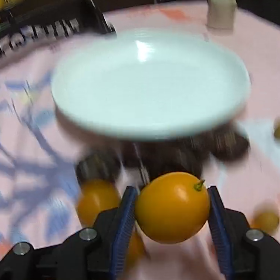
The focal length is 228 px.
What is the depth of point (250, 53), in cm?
39.5
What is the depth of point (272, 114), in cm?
27.3
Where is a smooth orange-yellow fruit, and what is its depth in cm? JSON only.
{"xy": [172, 208], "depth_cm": 9.5}
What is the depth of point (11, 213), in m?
0.17
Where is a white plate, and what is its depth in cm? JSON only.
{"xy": [150, 86], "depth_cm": 30.1}
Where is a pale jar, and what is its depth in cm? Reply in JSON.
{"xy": [220, 10], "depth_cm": 43.8}
